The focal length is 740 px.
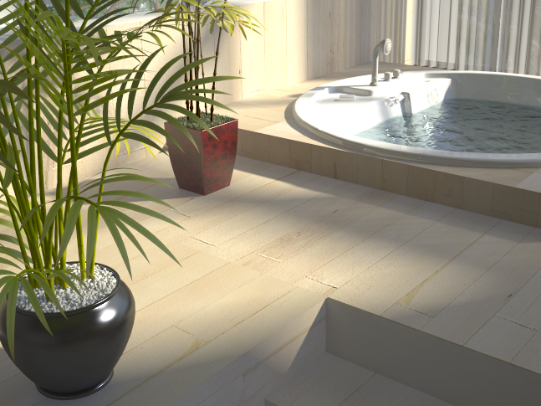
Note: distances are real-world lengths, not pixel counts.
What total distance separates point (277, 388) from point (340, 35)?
274 centimetres

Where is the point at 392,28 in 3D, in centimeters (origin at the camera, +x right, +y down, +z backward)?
(78, -112, -468)

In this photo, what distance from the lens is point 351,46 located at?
4.36 metres

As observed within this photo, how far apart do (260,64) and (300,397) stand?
2.18 metres

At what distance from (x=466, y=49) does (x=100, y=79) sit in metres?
3.73

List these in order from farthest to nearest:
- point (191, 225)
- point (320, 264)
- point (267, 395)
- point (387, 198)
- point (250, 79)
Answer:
point (250, 79) → point (387, 198) → point (191, 225) → point (320, 264) → point (267, 395)

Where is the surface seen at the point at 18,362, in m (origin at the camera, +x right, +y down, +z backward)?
(-0.53, 0.34, -1.58)

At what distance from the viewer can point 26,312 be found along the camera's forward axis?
154 cm

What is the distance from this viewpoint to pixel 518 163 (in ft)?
8.66

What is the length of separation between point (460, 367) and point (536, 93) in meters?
2.44

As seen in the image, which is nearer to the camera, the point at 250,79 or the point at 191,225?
the point at 191,225

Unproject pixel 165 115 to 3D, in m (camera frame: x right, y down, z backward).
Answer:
(-0.21, -0.18, -1.50)

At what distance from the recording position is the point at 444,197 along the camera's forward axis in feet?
8.71

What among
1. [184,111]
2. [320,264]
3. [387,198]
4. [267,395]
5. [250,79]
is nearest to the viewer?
[184,111]

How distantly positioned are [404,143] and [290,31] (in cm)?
99

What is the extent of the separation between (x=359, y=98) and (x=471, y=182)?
3.98 ft

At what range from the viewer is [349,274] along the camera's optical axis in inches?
85.8

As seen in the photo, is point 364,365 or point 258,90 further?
point 258,90

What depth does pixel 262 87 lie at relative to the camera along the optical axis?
150 inches

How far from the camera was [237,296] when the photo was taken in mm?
2072

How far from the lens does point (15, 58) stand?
8.76 ft

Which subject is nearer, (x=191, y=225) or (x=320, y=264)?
(x=320, y=264)

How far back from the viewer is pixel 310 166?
3.01 metres
